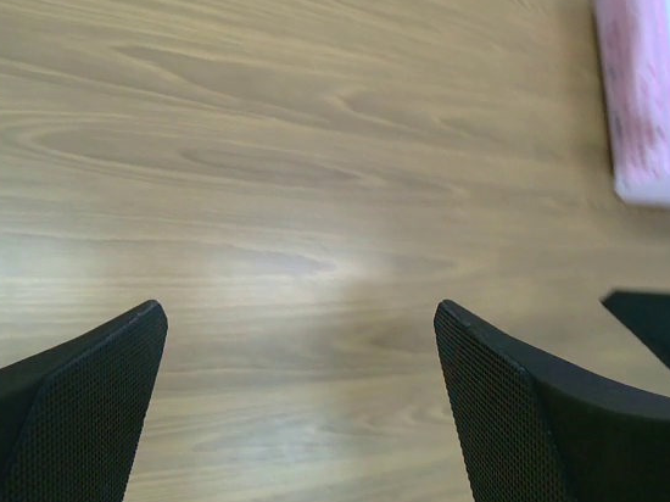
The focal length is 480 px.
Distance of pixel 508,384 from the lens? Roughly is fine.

9 centimeters.

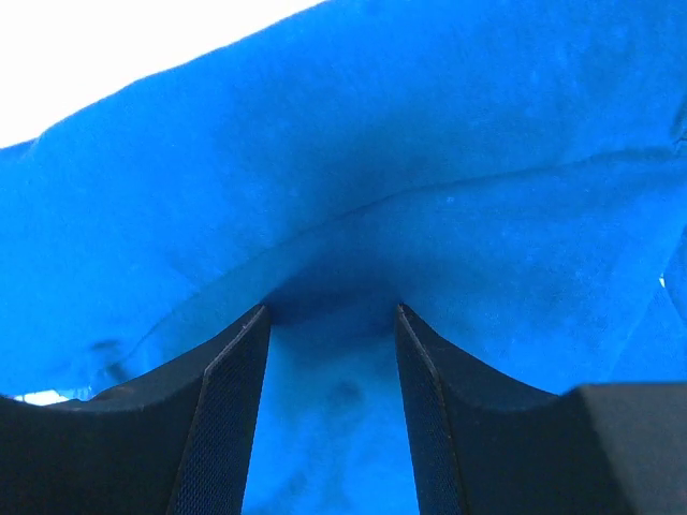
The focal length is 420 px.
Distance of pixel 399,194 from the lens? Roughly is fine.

14 centimeters.

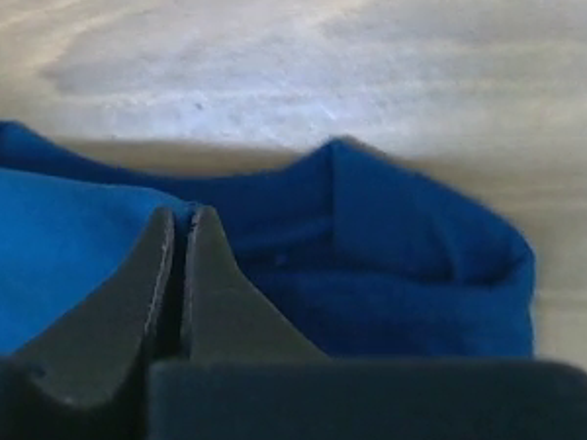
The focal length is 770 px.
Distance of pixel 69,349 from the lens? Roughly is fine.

8 centimeters.

